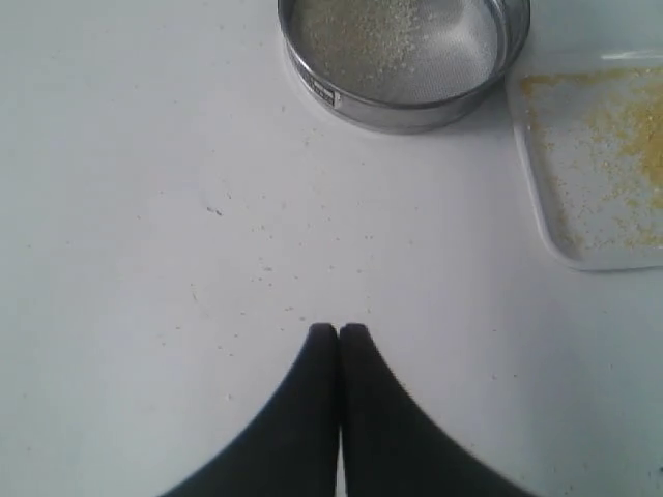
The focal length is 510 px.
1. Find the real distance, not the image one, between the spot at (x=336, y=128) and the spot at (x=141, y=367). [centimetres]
23.9 centimetres
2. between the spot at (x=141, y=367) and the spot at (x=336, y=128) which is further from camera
the spot at (x=336, y=128)
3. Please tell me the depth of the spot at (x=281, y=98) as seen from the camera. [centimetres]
44.4 centimetres
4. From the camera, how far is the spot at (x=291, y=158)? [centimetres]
42.2 centimetres
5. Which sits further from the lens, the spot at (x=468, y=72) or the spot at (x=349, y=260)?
the spot at (x=468, y=72)
